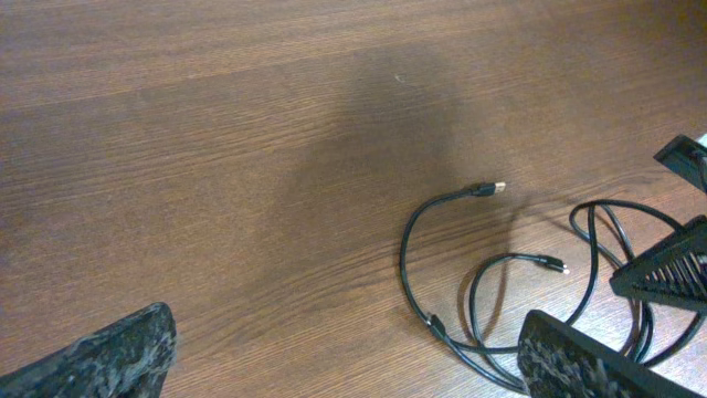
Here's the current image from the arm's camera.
- Sideways distance, fingertips to the small plug at x=548, y=261?
- right by 0.216 m
- Estimate how much forward motion is left before the fingertips draw level with the small plug at x=548, y=261.
- 0.255 m
